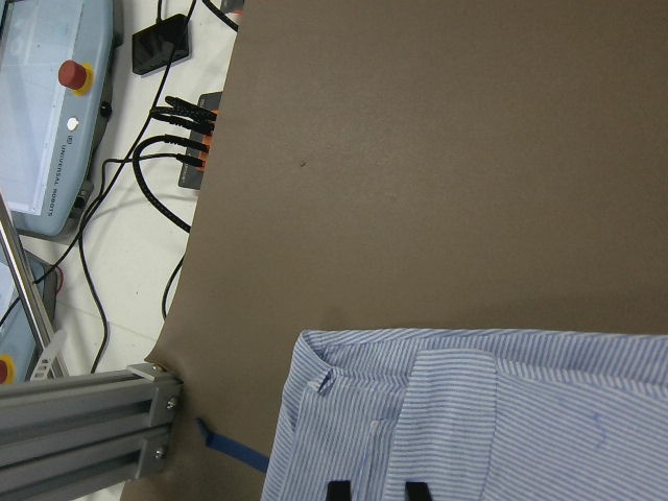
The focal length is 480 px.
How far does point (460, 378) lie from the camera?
0.244m

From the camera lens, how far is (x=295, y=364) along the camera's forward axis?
11.30 inches

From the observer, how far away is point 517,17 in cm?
25.9

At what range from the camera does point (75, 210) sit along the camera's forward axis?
21.39 inches

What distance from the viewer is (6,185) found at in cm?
57.4

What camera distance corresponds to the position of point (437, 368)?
9.77 inches

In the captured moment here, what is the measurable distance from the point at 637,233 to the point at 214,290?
0.807 ft

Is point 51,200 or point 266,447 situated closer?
point 266,447

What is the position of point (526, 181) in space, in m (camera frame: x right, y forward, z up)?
(0.097, 0.246, 0.035)

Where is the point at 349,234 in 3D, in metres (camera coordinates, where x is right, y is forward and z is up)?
(0.008, 0.287, 0.009)

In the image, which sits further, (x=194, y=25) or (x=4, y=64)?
(x=4, y=64)

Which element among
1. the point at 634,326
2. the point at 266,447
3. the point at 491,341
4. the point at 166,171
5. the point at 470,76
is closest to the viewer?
the point at 634,326

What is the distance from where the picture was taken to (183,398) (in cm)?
32.3

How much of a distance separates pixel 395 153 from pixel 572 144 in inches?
3.65

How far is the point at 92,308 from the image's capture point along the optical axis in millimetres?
532

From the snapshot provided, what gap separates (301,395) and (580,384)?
0.150m

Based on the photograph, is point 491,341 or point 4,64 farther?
point 4,64

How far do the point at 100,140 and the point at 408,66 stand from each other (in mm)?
409

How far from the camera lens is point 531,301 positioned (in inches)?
9.38

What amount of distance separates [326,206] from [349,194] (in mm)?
16

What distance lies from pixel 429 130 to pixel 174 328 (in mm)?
213

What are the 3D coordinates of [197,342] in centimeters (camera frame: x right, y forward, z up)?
(-9.2, 32.4, -6.3)

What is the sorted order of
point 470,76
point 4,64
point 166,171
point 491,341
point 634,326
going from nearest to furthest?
point 634,326 < point 491,341 < point 470,76 < point 166,171 < point 4,64
